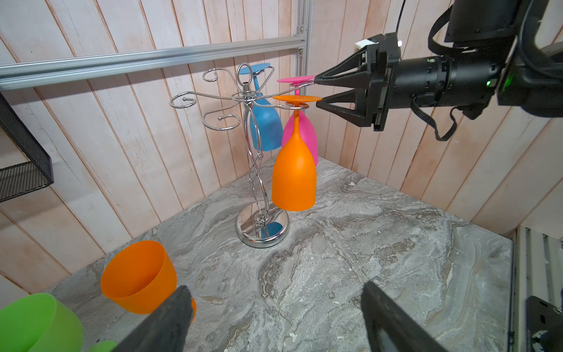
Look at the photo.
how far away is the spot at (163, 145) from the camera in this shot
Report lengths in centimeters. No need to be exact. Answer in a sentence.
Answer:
The camera is separated from the spot at (163, 145) by 53 centimetres.
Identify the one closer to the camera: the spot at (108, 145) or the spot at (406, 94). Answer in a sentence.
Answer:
Of the spot at (108, 145) and the spot at (406, 94), the lower depth value goes to the spot at (406, 94).
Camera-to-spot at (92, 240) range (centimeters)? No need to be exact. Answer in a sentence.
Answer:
The image puts the spot at (92, 240) at a depth of 48 centimetres.
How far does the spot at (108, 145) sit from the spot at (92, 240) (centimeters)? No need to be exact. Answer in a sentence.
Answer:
As the crow flies, the spot at (92, 240) to the spot at (108, 145) is 23 centimetres.
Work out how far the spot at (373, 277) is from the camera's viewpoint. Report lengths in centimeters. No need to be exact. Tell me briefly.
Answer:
The spot at (373, 277) is at a depth of 43 centimetres.
